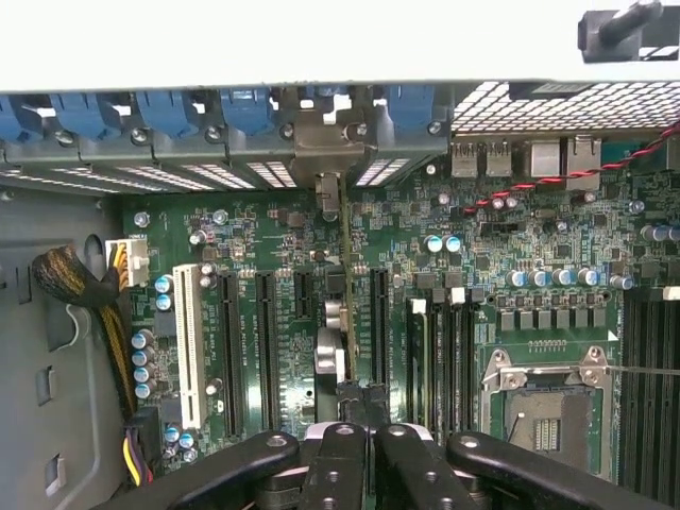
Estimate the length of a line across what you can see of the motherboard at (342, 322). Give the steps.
True size ≈ 27.4 cm
Edge pixels: (134, 328), (627, 315)
Apparent size = sqrt((627 - 134)^2 + (328 - 315)^2) = 493 px
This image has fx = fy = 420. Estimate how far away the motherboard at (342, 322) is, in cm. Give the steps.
Depth = focal length * true size / apparent size = 420 * 27.4 / 493 = 23.3 cm
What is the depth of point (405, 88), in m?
0.101
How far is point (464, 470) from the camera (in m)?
0.095
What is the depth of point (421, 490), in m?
0.079
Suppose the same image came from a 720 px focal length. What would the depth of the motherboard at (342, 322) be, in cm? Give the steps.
Depth = focal length * true size / apparent size = 720 * 27.4 / 493 = 40.0 cm
